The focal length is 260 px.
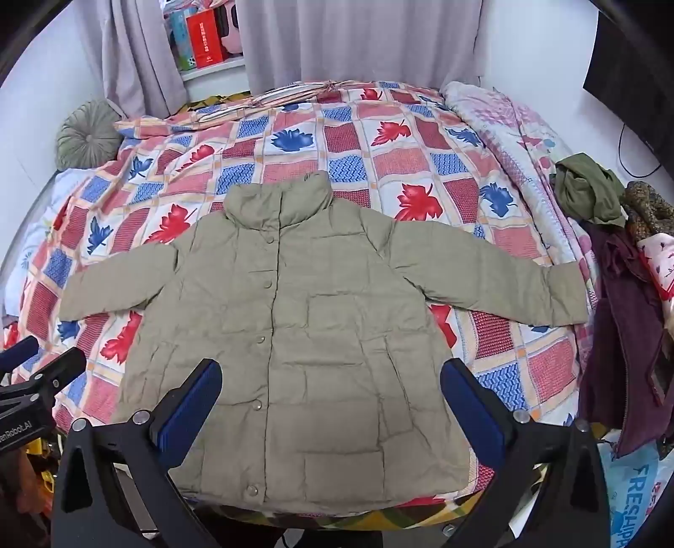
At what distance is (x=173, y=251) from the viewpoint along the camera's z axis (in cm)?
47.8

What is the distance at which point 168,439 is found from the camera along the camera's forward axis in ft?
0.203

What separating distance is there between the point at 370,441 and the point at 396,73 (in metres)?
1.287

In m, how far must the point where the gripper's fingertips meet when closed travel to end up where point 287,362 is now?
0.255

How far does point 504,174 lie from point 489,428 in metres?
0.807

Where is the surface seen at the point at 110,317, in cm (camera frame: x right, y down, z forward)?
(-50.5, 6.8, 43.7)

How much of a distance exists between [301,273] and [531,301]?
1.490ft

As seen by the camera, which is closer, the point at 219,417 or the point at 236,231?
the point at 219,417

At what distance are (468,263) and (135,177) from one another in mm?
977

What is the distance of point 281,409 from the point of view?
0.326 m

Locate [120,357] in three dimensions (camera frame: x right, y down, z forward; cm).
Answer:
(-43.1, 14.2, 39.0)

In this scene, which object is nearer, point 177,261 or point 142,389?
point 142,389

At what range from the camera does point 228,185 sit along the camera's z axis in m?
0.616

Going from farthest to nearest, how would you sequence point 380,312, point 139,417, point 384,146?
point 384,146, point 380,312, point 139,417

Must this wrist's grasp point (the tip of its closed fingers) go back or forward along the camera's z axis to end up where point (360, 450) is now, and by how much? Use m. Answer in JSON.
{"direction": "forward", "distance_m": 0.159}

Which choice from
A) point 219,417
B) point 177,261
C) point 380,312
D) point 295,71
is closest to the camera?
point 219,417

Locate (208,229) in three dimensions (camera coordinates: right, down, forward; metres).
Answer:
(-0.260, -0.125, 0.502)

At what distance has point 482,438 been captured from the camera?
0.066 m

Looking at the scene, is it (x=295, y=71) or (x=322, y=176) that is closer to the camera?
(x=322, y=176)

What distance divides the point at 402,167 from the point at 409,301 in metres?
0.374

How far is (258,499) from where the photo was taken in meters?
0.242

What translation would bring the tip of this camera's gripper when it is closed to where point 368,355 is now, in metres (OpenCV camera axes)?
(0.055, 0.063, 0.241)

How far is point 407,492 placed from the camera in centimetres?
24.5

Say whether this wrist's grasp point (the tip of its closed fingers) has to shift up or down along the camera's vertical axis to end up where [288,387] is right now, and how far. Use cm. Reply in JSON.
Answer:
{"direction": "down", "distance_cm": 10.3}

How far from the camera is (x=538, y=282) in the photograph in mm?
413

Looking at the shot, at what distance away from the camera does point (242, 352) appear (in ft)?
1.219

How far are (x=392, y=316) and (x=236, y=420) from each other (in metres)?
0.278
